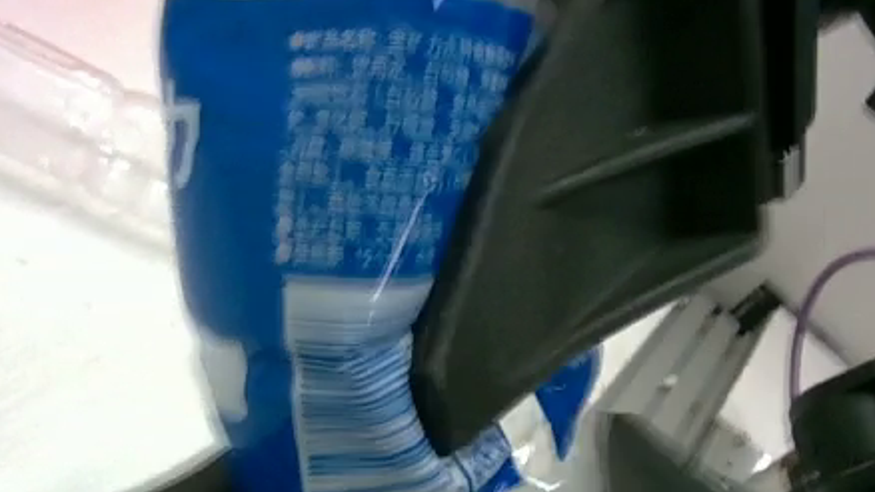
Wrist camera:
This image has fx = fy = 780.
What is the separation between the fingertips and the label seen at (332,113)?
approx 7.1cm
